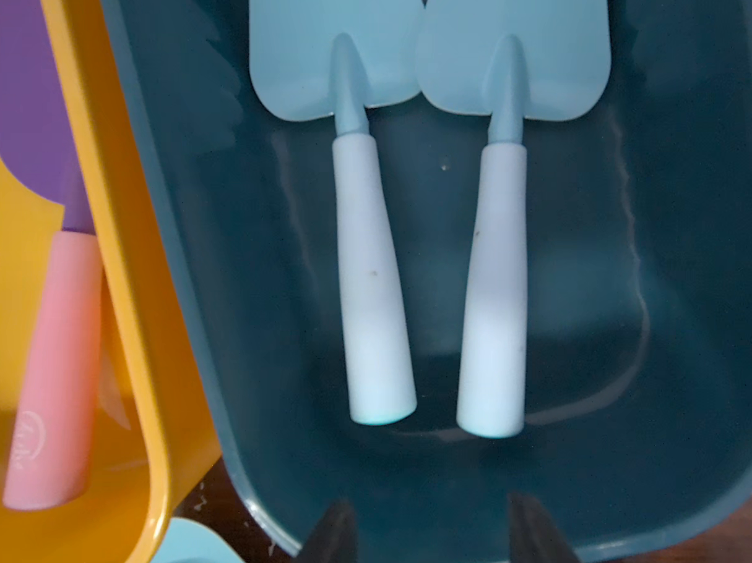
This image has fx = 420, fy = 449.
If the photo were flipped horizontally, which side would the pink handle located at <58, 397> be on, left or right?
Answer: Right
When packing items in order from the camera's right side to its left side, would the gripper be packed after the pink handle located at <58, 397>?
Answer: No
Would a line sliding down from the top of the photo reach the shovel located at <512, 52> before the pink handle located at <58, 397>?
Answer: Yes
